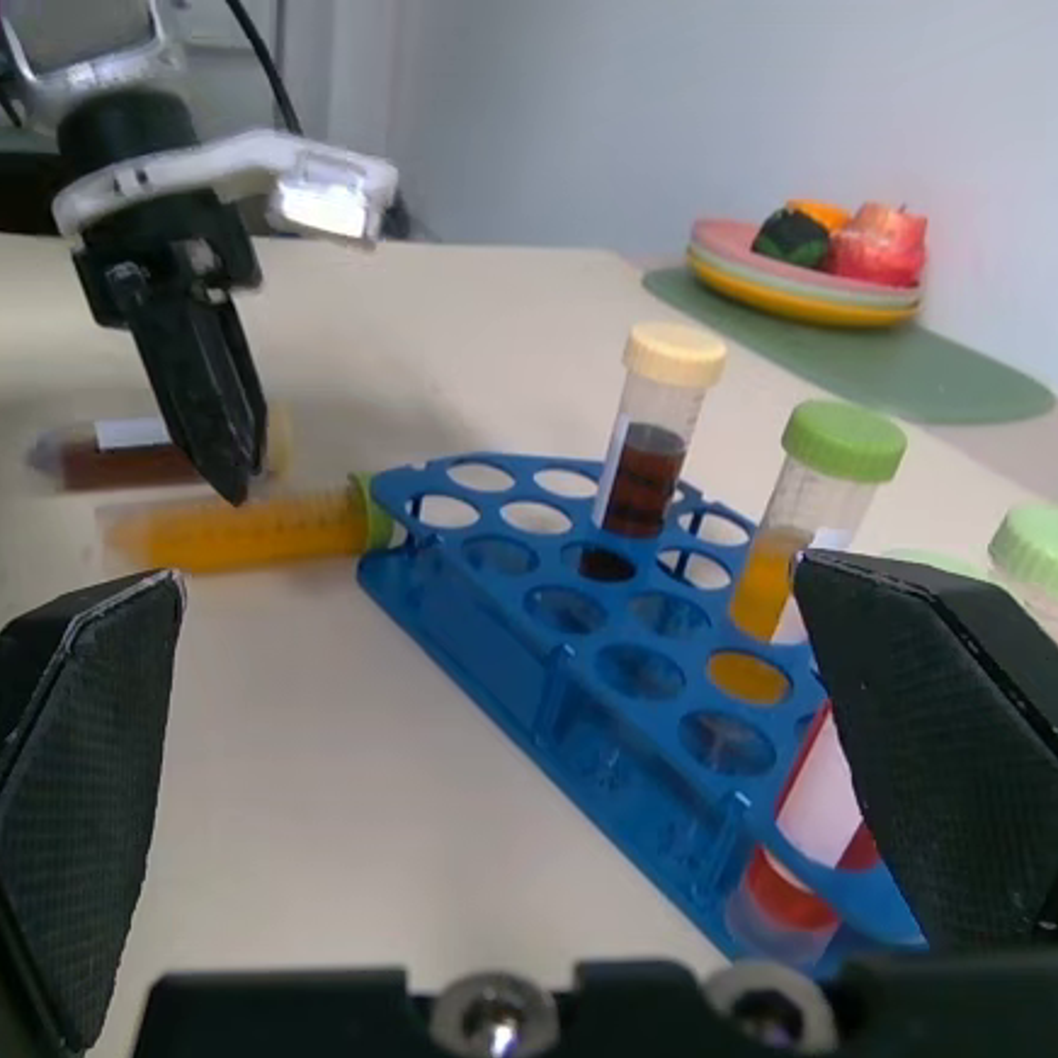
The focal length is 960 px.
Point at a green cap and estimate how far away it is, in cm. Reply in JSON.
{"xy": [838, 438], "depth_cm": 27.7}
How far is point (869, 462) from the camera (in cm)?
27.4
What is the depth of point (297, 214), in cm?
30.8
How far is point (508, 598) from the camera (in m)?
0.314
